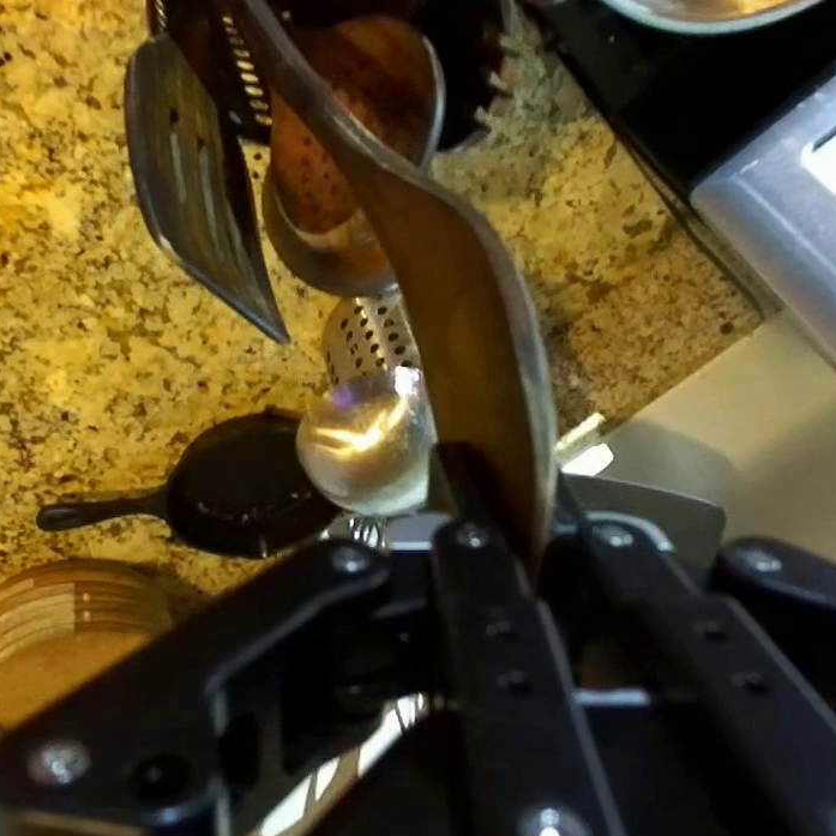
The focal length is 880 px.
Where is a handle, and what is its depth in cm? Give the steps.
Location: (68, 513)
Edges: (37, 518), (163, 503)
Span in the image = √((163 - 37)² + (518 - 503)²) = 127 px
Physical span ≈ 10.1 cm
Distance = focal length × physical span / span in the image = 880 × 10.1 / 127 = 70.0 cm
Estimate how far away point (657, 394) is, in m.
0.643
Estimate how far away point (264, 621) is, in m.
0.106
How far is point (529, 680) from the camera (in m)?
0.089
